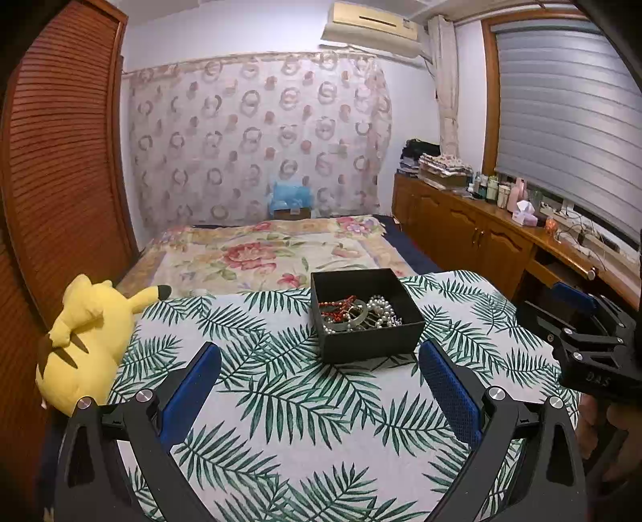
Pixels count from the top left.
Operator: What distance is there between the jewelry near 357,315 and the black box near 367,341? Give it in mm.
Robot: ~64 mm.
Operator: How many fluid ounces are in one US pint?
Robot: One US pint contains 16 US fluid ounces.
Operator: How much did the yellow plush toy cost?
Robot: The photo can't tell us how much the plush toy cost.
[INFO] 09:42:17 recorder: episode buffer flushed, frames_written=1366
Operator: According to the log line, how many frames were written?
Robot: The log line says 1366 frames were written.
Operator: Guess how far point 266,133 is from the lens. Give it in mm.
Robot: ~1764 mm.
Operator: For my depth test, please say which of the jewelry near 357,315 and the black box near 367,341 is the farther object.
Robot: The jewelry.
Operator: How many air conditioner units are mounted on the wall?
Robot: There is one air conditioner unit on the wall.
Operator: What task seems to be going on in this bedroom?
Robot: Handling jewelry in an open box
